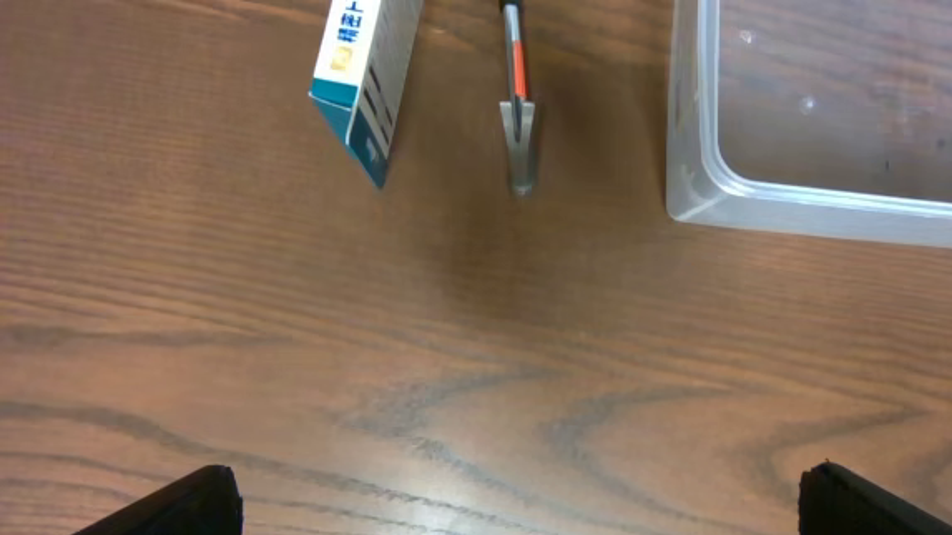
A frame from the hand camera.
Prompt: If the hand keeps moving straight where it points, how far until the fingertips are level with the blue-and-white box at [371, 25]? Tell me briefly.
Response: Estimated 19.6 cm.

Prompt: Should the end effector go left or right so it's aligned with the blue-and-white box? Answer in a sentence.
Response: It's left for the blue-and-white box.

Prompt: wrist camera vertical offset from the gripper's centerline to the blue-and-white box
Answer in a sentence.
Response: Moving 7.7 cm up aligns it.

